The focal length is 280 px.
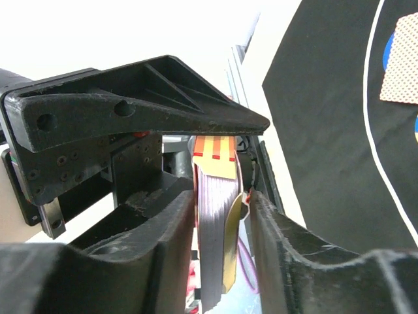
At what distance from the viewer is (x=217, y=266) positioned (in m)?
0.13

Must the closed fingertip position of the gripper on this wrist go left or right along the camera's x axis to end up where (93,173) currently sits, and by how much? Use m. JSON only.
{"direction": "left", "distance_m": 0.073}

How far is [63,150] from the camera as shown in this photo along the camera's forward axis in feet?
0.48

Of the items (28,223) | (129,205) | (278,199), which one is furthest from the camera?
(278,199)

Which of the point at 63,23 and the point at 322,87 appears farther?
the point at 63,23

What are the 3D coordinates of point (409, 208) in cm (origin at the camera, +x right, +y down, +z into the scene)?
(15.1, 3.9, 20.3)

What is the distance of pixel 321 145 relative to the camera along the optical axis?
0.31 meters

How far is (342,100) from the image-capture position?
0.918 ft

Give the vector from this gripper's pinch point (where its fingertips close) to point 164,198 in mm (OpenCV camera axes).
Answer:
(-36, 0, 47)

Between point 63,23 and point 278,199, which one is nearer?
point 278,199

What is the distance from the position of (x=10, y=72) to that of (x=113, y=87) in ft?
0.36

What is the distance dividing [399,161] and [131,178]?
203 mm

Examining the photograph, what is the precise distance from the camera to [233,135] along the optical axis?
161 mm

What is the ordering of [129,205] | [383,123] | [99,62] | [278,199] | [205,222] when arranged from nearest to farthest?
[205,222] → [129,205] → [383,123] → [278,199] → [99,62]

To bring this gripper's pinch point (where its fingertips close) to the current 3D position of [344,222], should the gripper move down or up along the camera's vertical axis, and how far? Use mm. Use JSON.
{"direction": "down", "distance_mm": 37}

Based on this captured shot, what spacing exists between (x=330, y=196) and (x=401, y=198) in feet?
0.28

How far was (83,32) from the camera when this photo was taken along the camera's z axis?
54.8 centimetres

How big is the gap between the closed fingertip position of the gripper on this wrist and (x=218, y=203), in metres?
0.02

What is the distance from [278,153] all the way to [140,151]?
257 millimetres

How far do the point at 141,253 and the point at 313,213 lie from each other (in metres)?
0.30

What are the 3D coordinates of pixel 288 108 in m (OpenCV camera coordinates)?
(0.109, -0.066, 0.383)

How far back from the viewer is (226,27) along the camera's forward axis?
22.71 inches

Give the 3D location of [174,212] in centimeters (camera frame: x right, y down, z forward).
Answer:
(-1.3, 2.1, 10.7)

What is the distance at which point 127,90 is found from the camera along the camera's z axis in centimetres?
16.1

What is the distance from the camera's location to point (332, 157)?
292mm

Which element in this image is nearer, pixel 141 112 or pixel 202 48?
pixel 141 112

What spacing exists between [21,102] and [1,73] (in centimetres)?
11.8
